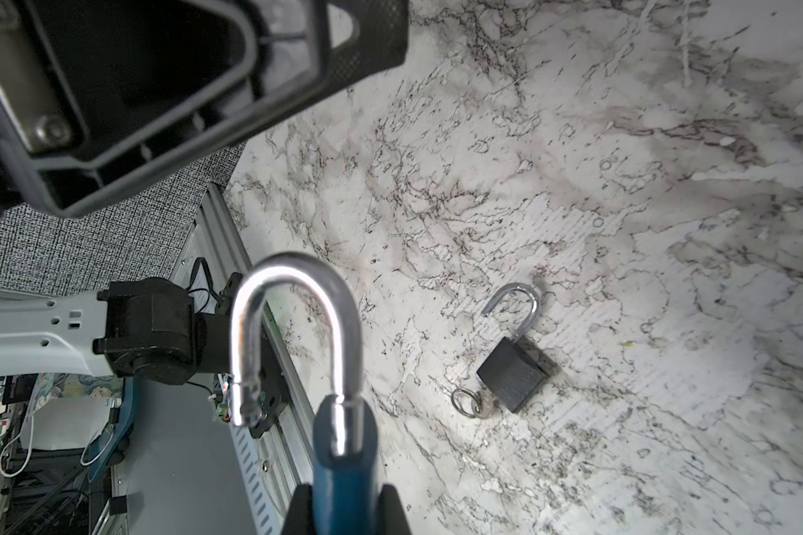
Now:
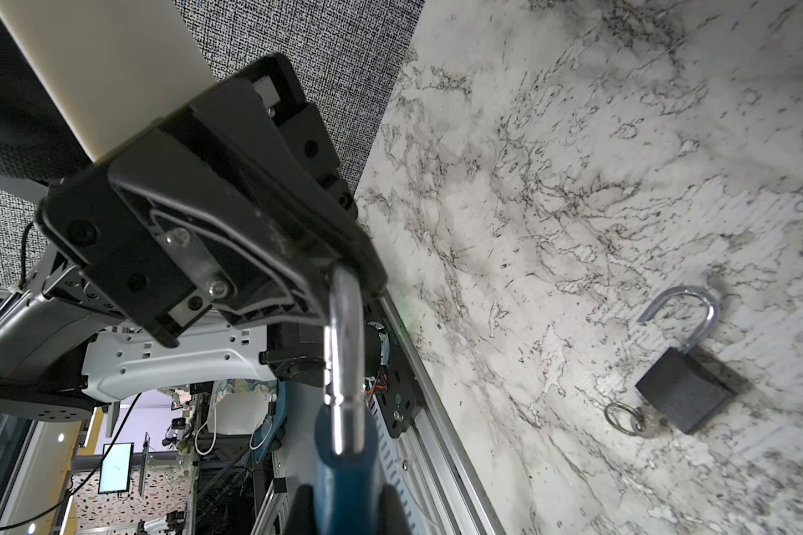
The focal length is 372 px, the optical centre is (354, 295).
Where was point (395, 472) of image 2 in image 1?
[254, 474]
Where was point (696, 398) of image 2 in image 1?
[521, 381]
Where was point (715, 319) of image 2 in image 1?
[537, 313]
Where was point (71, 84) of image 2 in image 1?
out of view
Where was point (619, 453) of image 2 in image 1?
[460, 435]
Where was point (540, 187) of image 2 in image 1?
[409, 188]
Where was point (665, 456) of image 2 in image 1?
[496, 434]
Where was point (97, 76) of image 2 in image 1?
out of view
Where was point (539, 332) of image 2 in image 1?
[401, 325]
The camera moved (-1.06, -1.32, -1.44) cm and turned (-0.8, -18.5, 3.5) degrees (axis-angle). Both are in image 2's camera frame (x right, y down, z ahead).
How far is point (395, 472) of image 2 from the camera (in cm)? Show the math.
In image 1: (254, 474)
Lens distortion: small, but non-square pixels can throw off triangulation
Estimated depth ≈ 42.5 cm
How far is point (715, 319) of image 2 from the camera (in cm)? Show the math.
In image 1: (537, 313)
Lens distortion: small
Without the rotation = (537, 313) rotated by (0.8, 18.5, -3.5) degrees = (723, 293)
Disparity in y = 293 - 319 = -26 px
Pixels from centre = 293 - 295 = -2 px
Depth = (focal length * move down - pixels from centre * move ahead) / disparity = (372 * (-1.32) - (-2) * (-1.44)) / (-26) = (-491.04 - 2.88) / (-26) = -493.92 / (-26) = 19.0 cm
